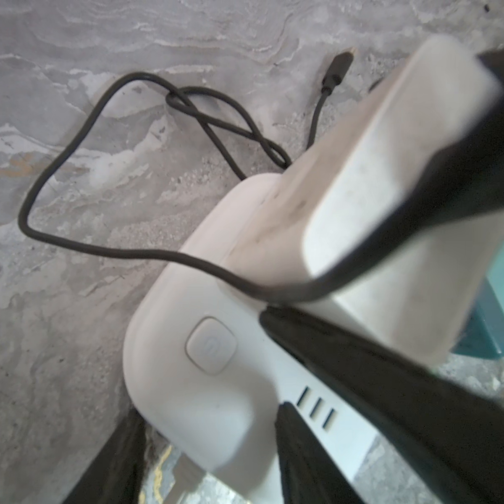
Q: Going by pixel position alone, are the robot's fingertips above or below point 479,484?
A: above
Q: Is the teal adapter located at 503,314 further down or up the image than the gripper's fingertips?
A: up
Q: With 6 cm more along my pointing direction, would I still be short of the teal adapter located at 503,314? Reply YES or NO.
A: NO
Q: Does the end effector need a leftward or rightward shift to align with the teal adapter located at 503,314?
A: right
